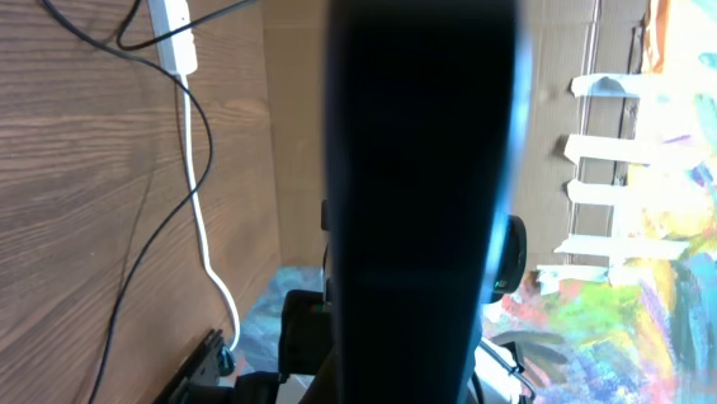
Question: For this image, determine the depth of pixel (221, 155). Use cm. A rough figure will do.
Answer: 74 centimetres

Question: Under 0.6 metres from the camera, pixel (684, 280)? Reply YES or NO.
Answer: NO

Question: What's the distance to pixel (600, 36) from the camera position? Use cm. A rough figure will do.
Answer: 91 centimetres

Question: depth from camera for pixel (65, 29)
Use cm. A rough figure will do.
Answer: 40 centimetres

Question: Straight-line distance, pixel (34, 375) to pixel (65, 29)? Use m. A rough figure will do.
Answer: 0.32 metres

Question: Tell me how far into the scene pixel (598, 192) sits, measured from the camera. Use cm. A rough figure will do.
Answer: 100 centimetres

